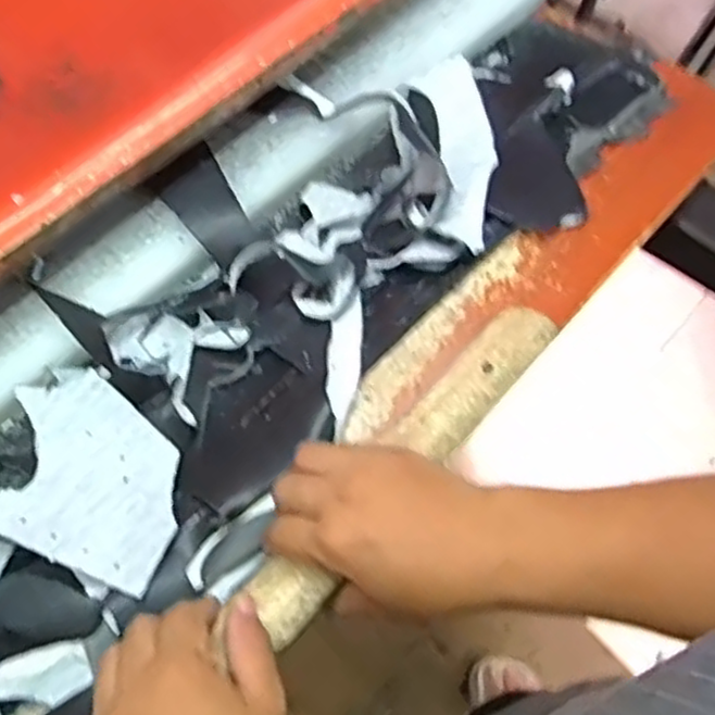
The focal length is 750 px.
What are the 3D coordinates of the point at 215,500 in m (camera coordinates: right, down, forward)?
(-0.087, 0.084, 0.457)

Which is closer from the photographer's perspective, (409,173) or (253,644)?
(253,644)

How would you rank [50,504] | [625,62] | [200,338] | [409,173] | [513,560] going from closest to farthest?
1. [513,560]
2. [50,504]
3. [200,338]
4. [409,173]
5. [625,62]

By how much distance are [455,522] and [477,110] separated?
35.4 cm

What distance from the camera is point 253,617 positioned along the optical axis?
0.40 m

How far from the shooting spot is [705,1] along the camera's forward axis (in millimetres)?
1790

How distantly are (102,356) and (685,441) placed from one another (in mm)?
1476

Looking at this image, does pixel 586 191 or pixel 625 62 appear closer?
pixel 586 191

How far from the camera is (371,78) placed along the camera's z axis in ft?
1.95

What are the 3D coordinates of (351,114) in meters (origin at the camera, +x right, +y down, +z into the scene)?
(-0.006, -0.189, 0.566)

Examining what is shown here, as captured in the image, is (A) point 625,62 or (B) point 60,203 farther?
(A) point 625,62

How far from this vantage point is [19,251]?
0.45 meters

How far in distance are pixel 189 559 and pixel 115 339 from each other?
15.9 cm

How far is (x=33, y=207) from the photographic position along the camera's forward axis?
0.45m

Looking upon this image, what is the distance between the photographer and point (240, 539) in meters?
0.46

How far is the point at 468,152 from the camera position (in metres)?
0.57

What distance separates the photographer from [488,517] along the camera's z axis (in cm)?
38.4

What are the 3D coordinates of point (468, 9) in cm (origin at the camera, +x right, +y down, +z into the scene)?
(9.8, -31.2, 65.0)

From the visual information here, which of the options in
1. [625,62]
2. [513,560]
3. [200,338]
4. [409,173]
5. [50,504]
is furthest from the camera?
[625,62]

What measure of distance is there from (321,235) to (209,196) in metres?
0.09

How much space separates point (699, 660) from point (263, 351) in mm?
315

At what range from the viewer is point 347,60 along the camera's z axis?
1.970ft

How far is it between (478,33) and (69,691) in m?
0.59
